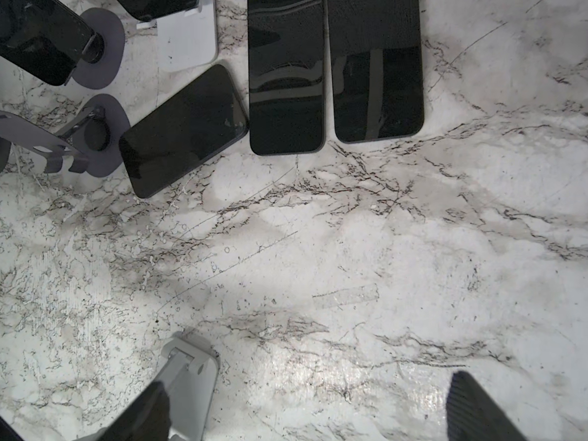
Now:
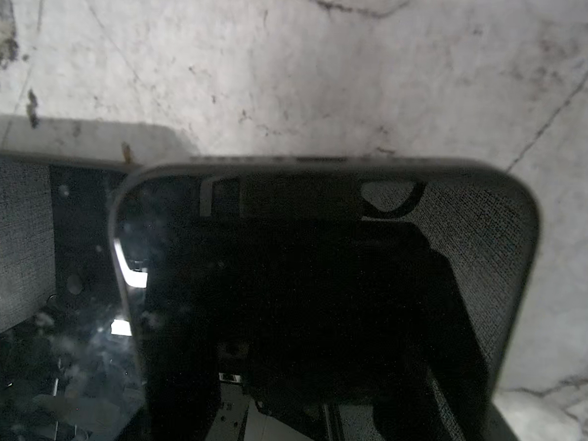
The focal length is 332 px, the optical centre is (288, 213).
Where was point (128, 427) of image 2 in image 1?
on the gripper
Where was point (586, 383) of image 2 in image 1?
out of view
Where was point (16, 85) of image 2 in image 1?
out of view
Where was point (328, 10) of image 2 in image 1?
out of view
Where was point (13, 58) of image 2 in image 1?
out of view
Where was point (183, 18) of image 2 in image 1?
out of view
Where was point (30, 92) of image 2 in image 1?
out of view
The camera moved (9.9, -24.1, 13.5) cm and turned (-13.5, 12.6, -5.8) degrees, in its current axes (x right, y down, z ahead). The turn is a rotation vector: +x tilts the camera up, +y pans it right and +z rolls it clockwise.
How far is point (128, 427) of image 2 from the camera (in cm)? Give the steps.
Match in image 1: it moves with the camera, so can't triangulate
Depth by eye ≈ 7.6 cm
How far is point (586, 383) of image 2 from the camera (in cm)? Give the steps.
Match in image 1: out of view, so can't triangulate
Depth by eye ≈ 9.1 cm
